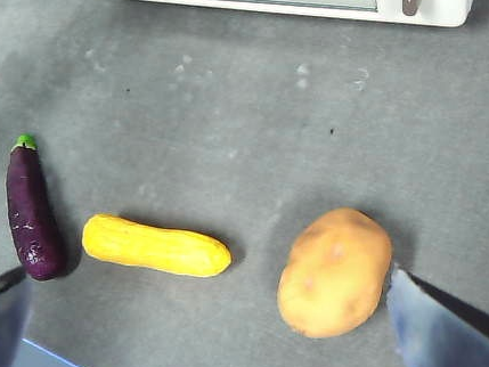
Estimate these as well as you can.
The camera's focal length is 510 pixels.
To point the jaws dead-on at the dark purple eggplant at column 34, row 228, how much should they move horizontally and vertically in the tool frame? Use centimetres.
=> left by 16 cm, down by 13 cm
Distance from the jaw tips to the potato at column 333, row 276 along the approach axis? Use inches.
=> roughly 7 in
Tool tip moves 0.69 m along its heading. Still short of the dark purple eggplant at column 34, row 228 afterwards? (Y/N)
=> N
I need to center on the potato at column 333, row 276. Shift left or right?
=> right
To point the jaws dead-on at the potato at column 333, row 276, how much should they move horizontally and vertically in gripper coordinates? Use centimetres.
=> right by 8 cm, down by 10 cm
